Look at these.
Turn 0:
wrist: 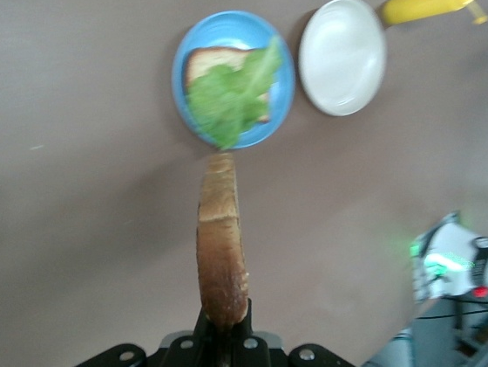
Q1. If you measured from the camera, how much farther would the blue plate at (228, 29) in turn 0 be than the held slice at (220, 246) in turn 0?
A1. It's 0.372 m deeper.

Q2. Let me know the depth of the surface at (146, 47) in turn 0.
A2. Roughly 0.469 m.

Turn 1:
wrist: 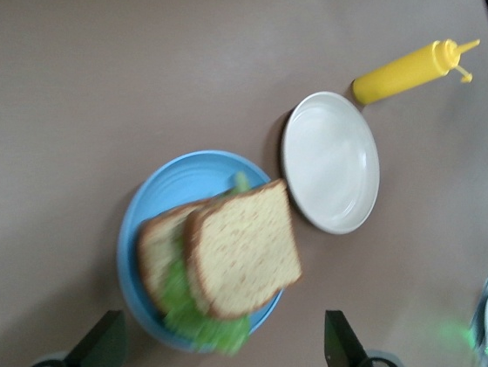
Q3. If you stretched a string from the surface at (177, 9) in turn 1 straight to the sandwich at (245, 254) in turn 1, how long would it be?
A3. I'd say 0.282 m.

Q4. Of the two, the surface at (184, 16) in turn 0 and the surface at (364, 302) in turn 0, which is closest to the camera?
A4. The surface at (184, 16) in turn 0 is in front.

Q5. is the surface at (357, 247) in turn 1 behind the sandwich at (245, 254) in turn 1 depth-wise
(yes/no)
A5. yes

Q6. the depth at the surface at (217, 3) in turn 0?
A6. Roughly 0.500 m.

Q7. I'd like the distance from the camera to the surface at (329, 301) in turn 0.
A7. Roughly 0.756 m.

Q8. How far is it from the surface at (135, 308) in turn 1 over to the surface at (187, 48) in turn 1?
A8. Straight line: 0.281 m.

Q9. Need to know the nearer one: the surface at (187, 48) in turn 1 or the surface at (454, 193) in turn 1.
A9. The nearer one is the surface at (187, 48) in turn 1.

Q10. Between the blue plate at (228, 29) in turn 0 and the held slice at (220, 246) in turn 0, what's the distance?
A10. Estimated: 0.451 m.

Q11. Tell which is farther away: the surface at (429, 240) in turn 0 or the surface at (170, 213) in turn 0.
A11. The more distant is the surface at (429, 240) in turn 0.

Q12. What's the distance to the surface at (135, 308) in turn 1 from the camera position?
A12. 0.304 m.

